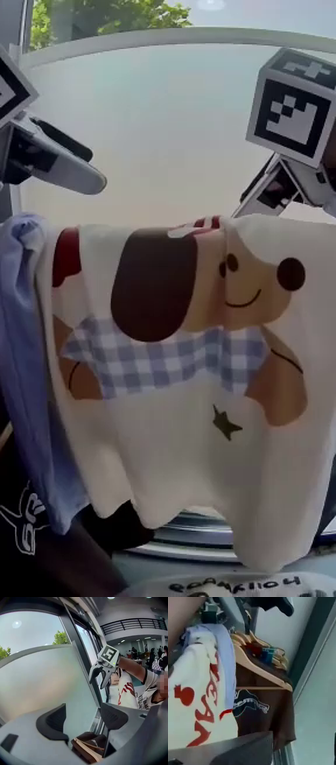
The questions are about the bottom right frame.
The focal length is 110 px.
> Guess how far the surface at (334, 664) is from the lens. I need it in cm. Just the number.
32.5
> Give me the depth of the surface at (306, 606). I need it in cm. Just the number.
36.2
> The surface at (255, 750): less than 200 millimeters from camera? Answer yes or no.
Yes
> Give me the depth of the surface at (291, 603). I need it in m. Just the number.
0.155
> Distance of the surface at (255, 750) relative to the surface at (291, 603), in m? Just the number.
0.200
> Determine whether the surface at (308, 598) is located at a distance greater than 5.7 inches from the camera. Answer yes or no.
Yes
